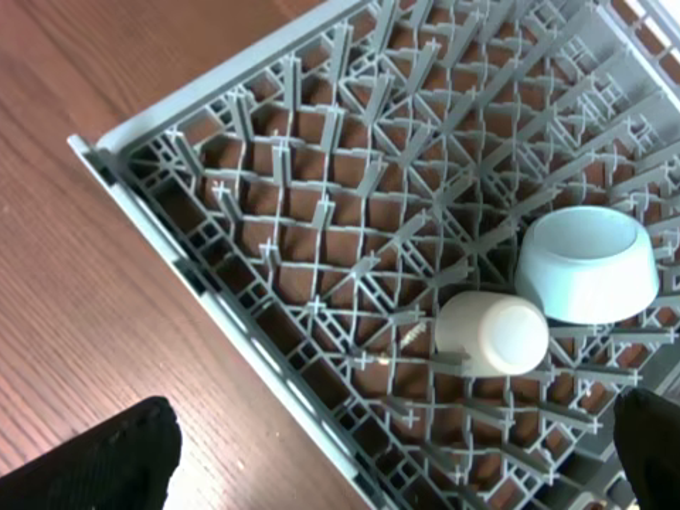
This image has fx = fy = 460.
How wide is the bowl at (587, 269) from the gripper's point of view?
Around 4.3 inches.
Quick one: depth of the bowl at (587, 269)?
Around 14.3 inches.
